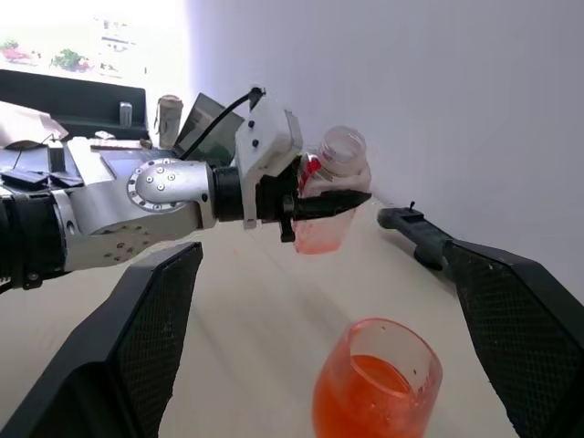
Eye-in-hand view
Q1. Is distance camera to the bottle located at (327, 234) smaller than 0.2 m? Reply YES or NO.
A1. NO

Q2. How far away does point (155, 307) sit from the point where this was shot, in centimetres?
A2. 7.1 cm

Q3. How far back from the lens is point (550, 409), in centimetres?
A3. 6.3 cm

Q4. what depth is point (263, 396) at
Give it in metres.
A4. 0.347 m

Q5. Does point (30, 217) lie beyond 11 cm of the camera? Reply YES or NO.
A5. YES

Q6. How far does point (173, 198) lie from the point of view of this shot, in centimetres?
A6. 27.1 cm

